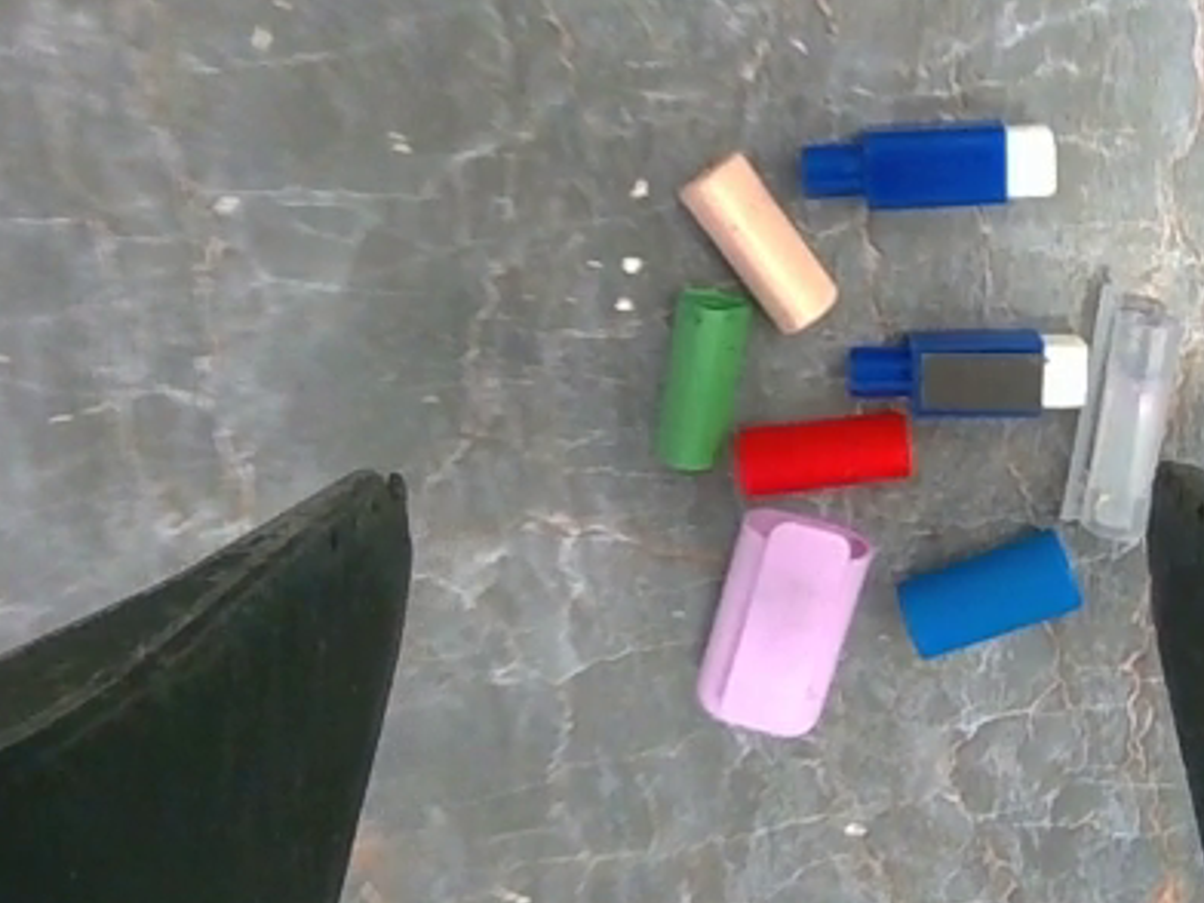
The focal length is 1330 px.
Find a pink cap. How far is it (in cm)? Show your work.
Location: (803, 560)
Endpoints: (719, 605), (842, 643)
Size in the image = √((842 - 719)² + (643 - 605)²) = 129 px
True size ≈ 2.3 cm
Depth = focal length · true size / size in the image = 1330 · 2.3 / 129 = 23.7 cm
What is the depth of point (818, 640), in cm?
23.5
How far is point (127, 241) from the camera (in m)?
0.24
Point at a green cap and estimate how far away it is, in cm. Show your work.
Location: (711, 314)
Endpoints: (690, 472), (716, 290)
Size in the image = √((716 - 690)² + (472 - 290)²) = 184 px
True size ≈ 3.3 cm
Depth = focal length · true size / size in the image = 1330 · 3.3 / 184 = 23.9 cm
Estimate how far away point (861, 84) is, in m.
0.22
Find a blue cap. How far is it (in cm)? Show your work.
Location: (1002, 591)
Endpoints: (907, 620), (1070, 566)
Size in the image = √((1070 - 907)² + (620 - 566)²) = 172 px
True size ≈ 3.0 cm
Depth = focal length · true size / size in the image = 1330 · 3.0 / 172 = 23.2 cm
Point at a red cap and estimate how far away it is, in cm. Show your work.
Location: (855, 449)
Endpoints: (735, 464), (909, 444)
Size in the image = √((909 - 735)² + (464 - 444)²) = 175 px
True size ≈ 3.1 cm
Depth = focal length · true size / size in the image = 1330 · 3.1 / 175 = 23.6 cm
